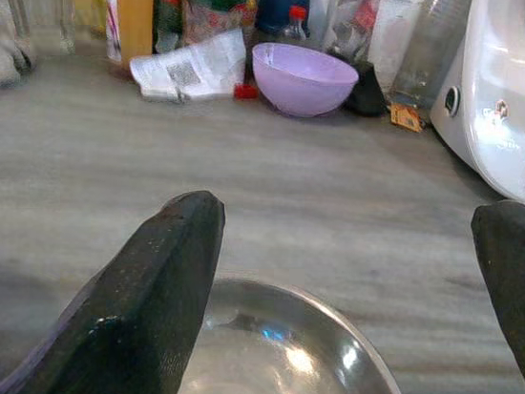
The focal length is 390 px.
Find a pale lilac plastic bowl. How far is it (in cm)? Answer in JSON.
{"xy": [305, 82], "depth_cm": 45.8}
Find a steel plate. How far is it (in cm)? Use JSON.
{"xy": [278, 357], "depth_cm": 20.0}
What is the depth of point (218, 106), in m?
0.485
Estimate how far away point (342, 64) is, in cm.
54.6
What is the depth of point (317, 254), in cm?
29.9
